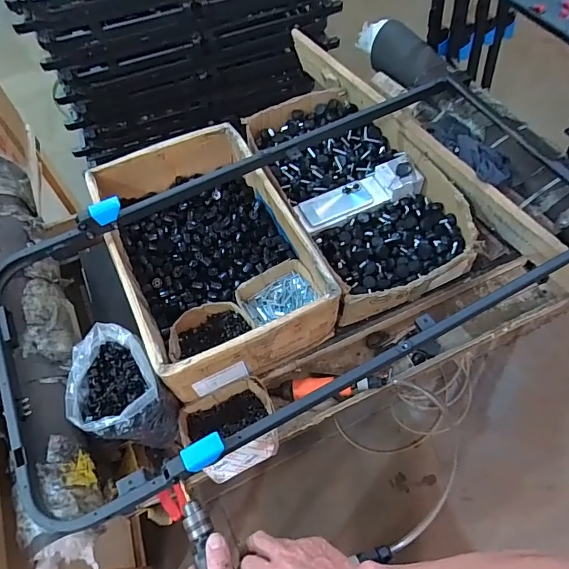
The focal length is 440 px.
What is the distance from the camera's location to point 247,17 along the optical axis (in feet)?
5.051

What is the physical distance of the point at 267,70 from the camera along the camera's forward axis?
71.22 inches

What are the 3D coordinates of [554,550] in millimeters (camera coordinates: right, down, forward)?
(804, 791, 1294)

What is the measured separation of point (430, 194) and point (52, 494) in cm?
92.5

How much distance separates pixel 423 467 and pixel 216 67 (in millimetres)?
1571

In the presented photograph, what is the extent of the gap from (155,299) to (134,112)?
1104 millimetres

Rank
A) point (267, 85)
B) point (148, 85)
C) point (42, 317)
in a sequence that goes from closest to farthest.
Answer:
point (42, 317), point (148, 85), point (267, 85)

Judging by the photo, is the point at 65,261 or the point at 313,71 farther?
the point at 313,71

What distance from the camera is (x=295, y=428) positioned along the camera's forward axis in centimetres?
81.4

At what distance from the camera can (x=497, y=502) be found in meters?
1.303

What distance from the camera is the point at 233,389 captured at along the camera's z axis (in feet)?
2.757

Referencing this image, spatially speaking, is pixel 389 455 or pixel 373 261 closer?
pixel 373 261

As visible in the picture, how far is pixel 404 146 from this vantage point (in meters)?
1.033

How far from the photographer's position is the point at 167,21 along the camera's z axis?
1.443 meters

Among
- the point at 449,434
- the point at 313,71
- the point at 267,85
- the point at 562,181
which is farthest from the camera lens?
the point at 267,85

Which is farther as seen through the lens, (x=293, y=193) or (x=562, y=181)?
(x=293, y=193)

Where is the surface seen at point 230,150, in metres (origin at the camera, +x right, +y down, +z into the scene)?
(-0.131, -0.324, 1.052)

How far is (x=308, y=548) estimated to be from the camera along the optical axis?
1.704 feet

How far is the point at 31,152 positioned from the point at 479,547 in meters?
1.750

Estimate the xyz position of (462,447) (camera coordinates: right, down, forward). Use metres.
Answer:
(0.546, 0.502, 1.338)

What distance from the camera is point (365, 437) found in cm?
149.9

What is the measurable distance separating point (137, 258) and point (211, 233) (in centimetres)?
17.0

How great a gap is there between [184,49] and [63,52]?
39.4 cm
